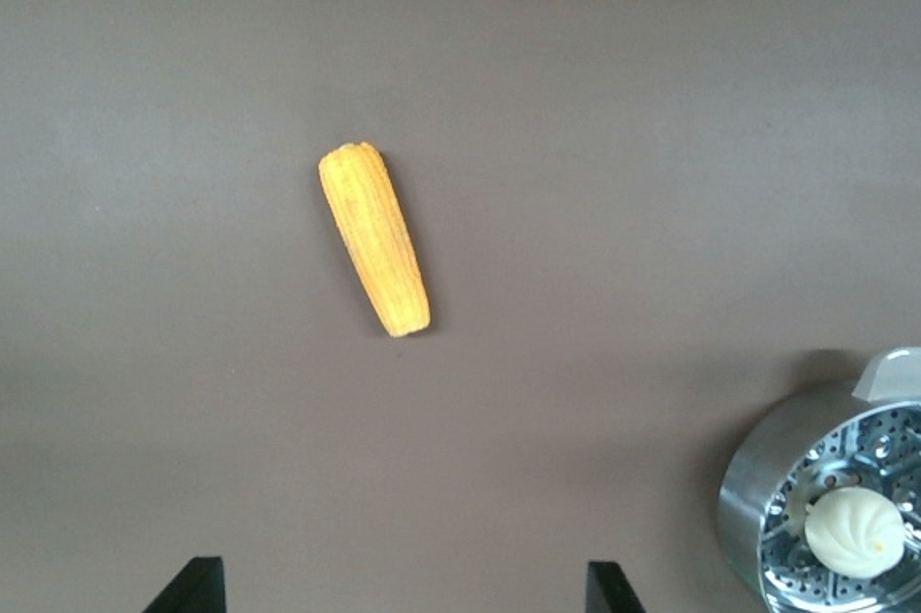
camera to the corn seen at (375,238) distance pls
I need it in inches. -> Roughly 18.6 in from the viewpoint.
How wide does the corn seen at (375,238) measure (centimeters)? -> Somewhere near 5.0 cm.
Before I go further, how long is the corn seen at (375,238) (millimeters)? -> Estimated 154 mm.
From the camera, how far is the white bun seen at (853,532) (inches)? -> Depth: 20.8 in.
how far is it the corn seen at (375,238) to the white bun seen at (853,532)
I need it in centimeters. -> 47.8 cm or so.
